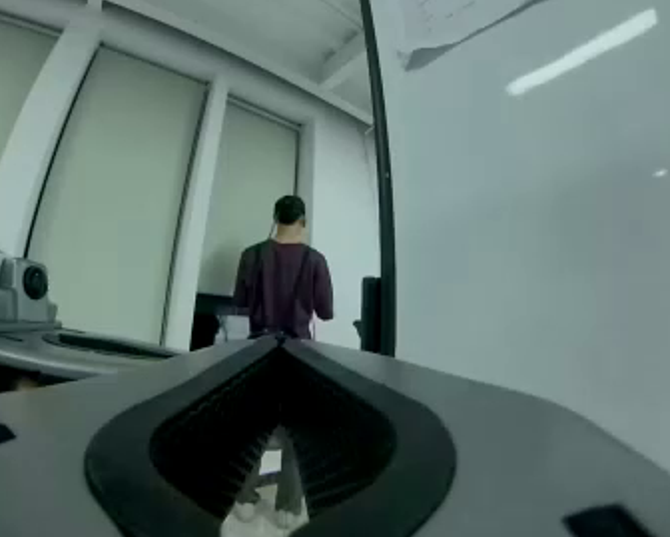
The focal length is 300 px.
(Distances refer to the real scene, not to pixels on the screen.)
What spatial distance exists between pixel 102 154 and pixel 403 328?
1.75m

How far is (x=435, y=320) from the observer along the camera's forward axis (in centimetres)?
28.0

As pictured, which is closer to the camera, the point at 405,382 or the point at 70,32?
the point at 405,382

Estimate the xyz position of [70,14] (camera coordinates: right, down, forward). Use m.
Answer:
(-1.532, -1.405, 0.919)

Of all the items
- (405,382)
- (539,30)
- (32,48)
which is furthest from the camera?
(32,48)

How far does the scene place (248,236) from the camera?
188.4 centimetres

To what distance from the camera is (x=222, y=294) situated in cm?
177.0

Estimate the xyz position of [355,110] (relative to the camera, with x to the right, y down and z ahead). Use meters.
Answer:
(0.191, -1.170, 2.079)

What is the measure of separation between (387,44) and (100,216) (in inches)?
63.16

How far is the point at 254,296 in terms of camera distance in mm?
1513

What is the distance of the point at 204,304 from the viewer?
5.558ft

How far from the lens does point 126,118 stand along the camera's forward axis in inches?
51.90

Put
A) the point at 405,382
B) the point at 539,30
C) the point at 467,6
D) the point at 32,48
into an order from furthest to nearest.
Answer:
the point at 32,48
the point at 467,6
the point at 539,30
the point at 405,382

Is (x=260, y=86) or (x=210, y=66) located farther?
(x=260, y=86)

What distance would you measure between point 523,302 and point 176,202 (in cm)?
171.8

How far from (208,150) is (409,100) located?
158.6 cm

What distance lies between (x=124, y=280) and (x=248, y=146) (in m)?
1.17

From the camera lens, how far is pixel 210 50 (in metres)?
1.49

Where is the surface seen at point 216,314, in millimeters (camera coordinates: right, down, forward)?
(-692, 295, 1744)

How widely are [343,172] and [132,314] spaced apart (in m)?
1.70

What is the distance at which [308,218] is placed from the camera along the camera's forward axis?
6.659 feet

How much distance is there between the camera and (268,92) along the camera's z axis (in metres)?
1.78

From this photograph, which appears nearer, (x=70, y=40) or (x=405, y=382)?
(x=405, y=382)
